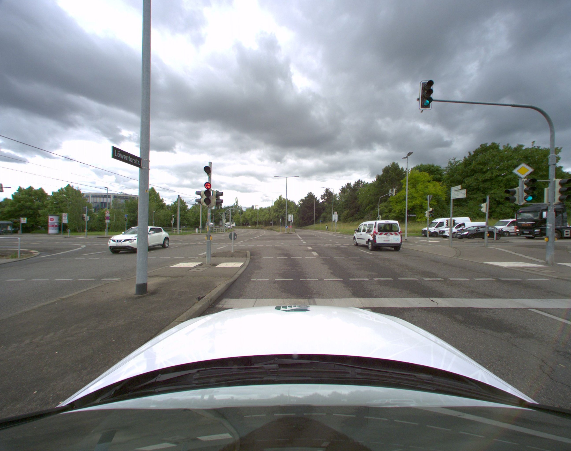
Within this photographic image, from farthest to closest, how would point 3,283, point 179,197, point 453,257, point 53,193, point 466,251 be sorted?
point 179,197 > point 53,193 > point 466,251 > point 453,257 > point 3,283

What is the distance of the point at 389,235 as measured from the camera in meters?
11.7

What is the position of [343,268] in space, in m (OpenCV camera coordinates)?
(1.90, 1.53, 7.50)

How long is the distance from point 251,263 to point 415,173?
50329 millimetres

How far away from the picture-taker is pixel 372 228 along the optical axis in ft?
44.9

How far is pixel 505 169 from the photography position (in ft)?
134

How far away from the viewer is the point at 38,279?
6212 millimetres

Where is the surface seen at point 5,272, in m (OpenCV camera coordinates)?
(-9.73, 1.62, 7.31)

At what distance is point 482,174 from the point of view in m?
43.1

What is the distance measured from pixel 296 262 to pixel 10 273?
9716 millimetres

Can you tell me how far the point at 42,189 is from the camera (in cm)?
5625

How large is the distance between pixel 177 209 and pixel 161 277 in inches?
2757

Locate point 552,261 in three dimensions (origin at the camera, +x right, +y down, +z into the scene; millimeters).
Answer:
(9717, 1372, 7904)

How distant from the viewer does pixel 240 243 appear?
1819cm

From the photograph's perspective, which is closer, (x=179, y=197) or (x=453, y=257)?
(x=453, y=257)

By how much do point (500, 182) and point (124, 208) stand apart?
281 feet

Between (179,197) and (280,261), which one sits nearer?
(280,261)

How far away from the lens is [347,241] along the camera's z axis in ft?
67.5

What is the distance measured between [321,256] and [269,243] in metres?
9.13

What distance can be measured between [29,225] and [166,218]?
29343 millimetres

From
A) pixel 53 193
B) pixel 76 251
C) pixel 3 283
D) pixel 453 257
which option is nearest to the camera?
pixel 3 283

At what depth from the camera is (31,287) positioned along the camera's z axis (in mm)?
5434

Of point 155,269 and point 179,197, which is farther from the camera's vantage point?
point 179,197
